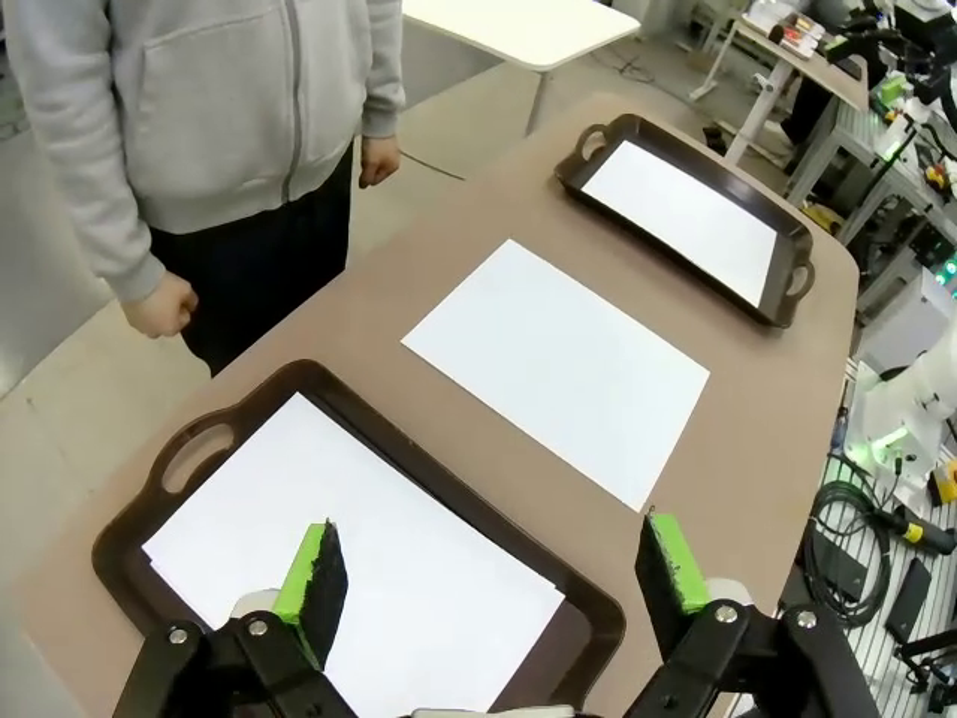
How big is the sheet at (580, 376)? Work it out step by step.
Real size ≈ 29.7 cm
Endpoints: (455, 289), (677, 444)
Size in the image = √((677 − 455)² + (444 − 289)²) = 271 px
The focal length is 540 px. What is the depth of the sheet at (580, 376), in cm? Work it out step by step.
Distance from the camera = focal length × real size / size in the image = 540 × 29.7 / 271 = 59.2 cm
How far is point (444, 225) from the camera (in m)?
0.653
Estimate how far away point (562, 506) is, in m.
0.490
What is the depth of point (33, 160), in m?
1.352
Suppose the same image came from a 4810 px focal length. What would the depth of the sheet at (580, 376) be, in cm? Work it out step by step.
Distance from the camera = focal length × real size / size in the image = 4810 × 29.7 / 271 = 527.1 cm
